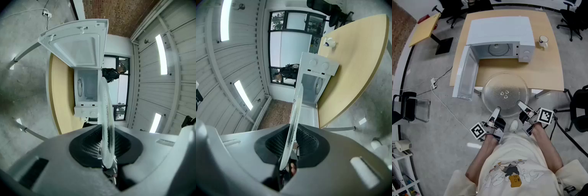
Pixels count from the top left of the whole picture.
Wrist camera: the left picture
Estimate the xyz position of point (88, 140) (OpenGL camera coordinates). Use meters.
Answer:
(-0.013, -0.058, -0.069)

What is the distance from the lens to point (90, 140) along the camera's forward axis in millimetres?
73

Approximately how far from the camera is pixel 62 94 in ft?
1.136

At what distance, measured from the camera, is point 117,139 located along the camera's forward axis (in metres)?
0.075

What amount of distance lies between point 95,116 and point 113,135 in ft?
1.475

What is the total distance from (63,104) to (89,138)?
364 mm

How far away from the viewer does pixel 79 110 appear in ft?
1.651

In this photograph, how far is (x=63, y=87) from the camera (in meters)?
0.357

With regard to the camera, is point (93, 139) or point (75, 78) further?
point (75, 78)

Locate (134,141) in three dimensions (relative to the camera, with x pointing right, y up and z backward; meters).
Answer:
(0.041, -0.050, -0.050)

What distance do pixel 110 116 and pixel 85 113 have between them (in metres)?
0.452

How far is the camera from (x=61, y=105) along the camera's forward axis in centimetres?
34.0

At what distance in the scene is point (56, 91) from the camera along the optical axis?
11.12 inches

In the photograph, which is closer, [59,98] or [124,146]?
[124,146]

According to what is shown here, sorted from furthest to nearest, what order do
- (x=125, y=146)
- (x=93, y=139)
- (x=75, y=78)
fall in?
1. (x=75, y=78)
2. (x=93, y=139)
3. (x=125, y=146)

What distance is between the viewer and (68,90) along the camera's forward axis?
0.420 meters

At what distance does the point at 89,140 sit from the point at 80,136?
16 mm

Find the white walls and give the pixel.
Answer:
[192, 57]
